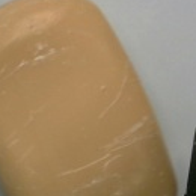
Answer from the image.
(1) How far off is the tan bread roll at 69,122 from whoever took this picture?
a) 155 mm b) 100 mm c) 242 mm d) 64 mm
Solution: b
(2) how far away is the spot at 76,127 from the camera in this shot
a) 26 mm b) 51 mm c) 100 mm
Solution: c
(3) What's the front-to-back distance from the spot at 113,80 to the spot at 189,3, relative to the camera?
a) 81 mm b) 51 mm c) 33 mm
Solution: b
